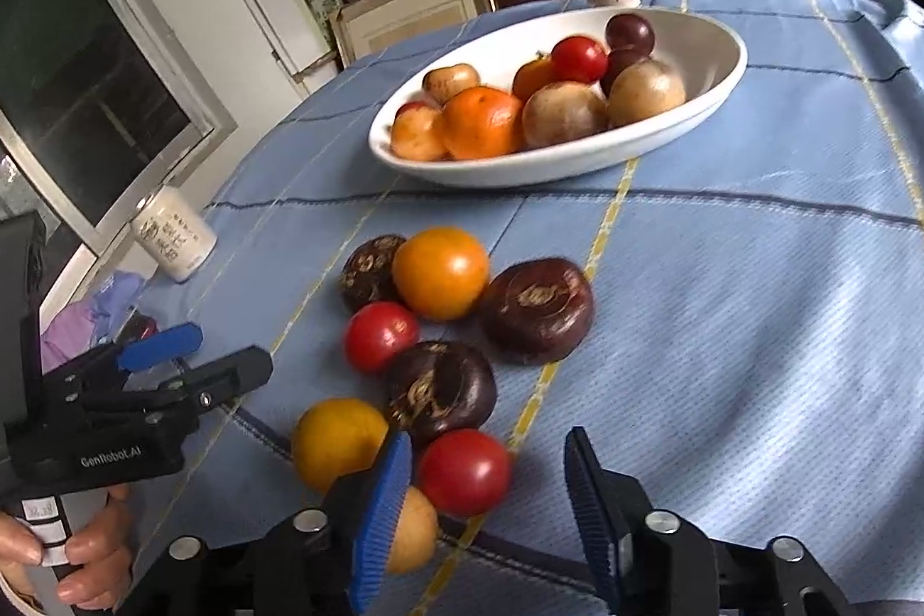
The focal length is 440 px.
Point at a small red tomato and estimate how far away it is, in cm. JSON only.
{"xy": [381, 329], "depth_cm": 16.6}
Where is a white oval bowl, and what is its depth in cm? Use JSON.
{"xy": [708, 53], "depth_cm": 22.3}
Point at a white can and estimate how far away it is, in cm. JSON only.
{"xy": [167, 227], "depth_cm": 32.0}
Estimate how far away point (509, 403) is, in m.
0.16
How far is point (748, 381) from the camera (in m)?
0.12
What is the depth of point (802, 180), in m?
0.16
